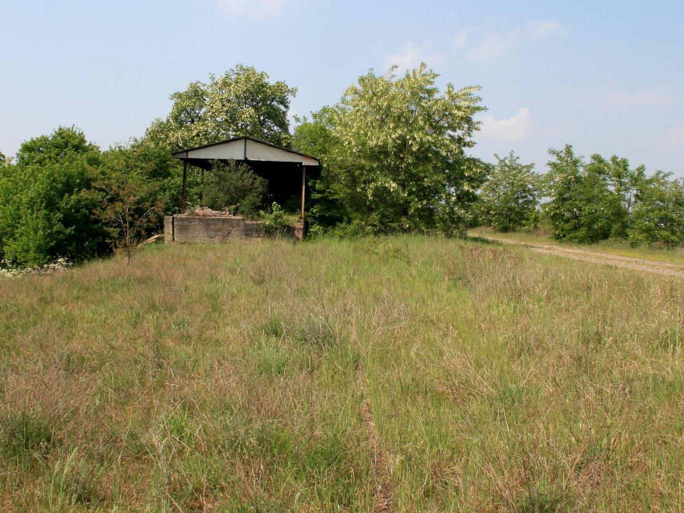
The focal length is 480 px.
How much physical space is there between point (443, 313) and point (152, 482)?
4437 millimetres

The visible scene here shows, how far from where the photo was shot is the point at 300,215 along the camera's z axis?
63.4 ft

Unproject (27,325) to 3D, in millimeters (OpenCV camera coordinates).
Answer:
(-4232, 920, 6317)

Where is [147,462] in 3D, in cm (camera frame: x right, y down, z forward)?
(-130, 137, 323)

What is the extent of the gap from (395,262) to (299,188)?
40.2ft

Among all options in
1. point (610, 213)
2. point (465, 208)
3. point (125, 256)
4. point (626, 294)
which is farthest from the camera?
point (610, 213)

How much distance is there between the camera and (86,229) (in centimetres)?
1602

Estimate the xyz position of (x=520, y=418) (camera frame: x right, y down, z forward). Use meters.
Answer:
(1.28, 1.15, 3.63)

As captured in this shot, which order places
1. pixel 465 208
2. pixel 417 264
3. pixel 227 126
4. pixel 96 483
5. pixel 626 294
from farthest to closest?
pixel 227 126
pixel 465 208
pixel 417 264
pixel 626 294
pixel 96 483

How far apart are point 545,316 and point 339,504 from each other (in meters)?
4.30

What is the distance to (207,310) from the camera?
22.9ft

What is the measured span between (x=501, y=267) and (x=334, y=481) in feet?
23.8

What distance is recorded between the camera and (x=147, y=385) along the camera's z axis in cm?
430

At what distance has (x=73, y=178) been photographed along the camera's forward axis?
52.3 ft

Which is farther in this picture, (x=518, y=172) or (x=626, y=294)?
(x=518, y=172)

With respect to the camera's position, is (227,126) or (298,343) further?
(227,126)

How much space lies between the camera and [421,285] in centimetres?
843

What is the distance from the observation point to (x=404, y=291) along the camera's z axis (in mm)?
7965

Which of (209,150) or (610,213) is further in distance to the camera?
(610,213)

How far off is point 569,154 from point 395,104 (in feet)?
47.5

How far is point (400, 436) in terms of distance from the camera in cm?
347

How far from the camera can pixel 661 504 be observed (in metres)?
2.79

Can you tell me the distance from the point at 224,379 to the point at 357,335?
1.82 m
